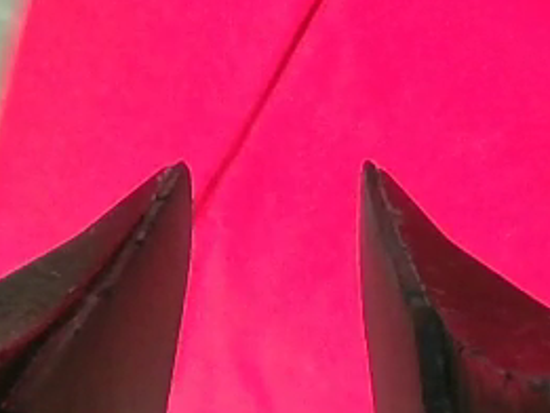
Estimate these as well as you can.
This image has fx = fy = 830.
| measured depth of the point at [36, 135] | 0.376 meters |
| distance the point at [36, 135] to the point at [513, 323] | 0.325 meters |
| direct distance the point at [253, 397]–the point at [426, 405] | 0.284 meters |
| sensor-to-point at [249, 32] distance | 0.262 meters |
